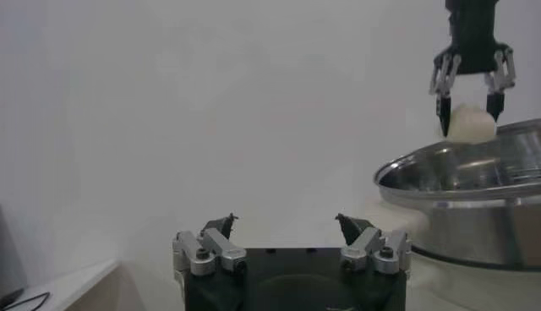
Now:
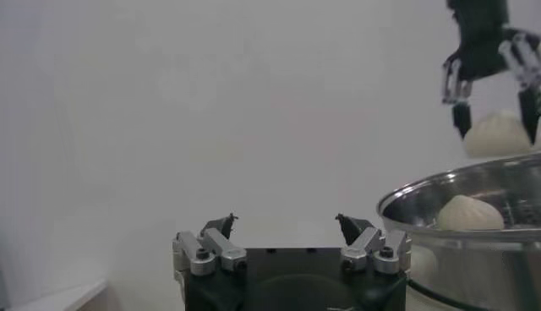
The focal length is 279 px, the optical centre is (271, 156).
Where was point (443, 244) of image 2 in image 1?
[435, 206]
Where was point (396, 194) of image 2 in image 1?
[392, 165]
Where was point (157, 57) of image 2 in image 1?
[152, 38]
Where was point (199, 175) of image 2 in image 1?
[200, 155]
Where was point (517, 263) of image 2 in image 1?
[500, 217]
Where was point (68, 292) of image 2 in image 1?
[81, 271]
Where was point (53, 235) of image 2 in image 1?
[61, 218]
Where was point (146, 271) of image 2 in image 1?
[154, 249]
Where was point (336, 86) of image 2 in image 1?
[332, 62]
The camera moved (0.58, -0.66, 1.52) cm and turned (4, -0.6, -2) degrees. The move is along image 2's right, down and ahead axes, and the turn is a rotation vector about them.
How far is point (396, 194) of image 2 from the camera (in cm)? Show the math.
In image 1: (392, 165)
Lens distortion: small
Without the rotation = (392, 165) rotated by (-4, 0.6, 2) degrees = (395, 189)
Parallax in y = 189 − 194 = -5 px, too small to triangulate
Estimated depth ≈ 40.6 cm
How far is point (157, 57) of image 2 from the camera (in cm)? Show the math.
In image 1: (152, 38)
Lens distortion: small
Without the rotation = (152, 38) rotated by (-4, 0.6, 2) degrees = (162, 57)
Parallax in x = 162 − 157 = 5 px, too small to triangulate
Estimated depth ≈ 68.2 cm
